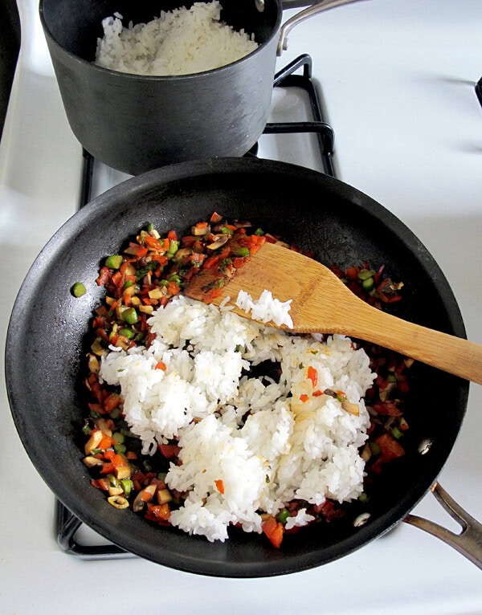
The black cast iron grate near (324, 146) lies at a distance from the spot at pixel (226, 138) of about 10 centimetres.
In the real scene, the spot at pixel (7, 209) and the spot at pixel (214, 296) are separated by 17 centimetres, point to point.
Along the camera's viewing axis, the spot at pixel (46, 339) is 58 centimetres out.
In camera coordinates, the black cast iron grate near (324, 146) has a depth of 70 centimetres.
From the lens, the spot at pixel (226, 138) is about 63 centimetres away.
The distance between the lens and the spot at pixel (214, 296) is 62 centimetres.
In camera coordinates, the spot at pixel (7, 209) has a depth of 66 centimetres.
